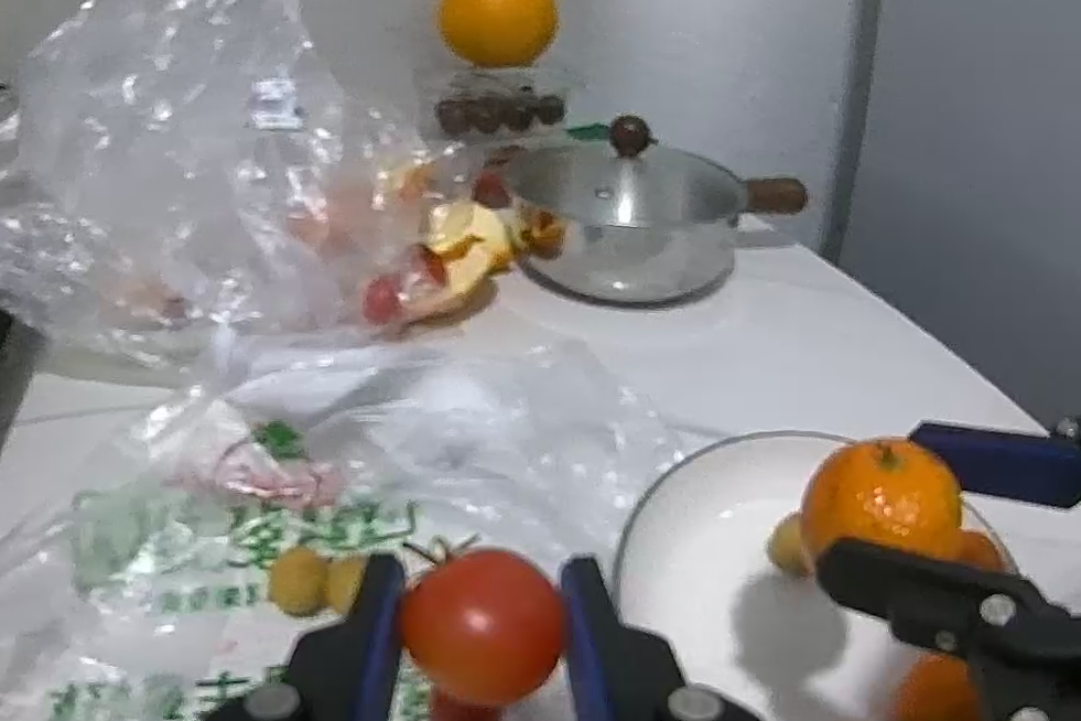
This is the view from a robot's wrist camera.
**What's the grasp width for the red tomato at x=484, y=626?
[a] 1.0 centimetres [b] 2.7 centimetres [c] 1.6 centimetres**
b

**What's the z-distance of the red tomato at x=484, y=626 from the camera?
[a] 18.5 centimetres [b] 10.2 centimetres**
b

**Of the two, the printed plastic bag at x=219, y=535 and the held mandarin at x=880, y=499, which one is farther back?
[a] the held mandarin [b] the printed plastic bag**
b

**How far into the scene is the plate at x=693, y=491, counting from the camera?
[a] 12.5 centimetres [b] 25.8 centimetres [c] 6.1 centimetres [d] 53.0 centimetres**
b

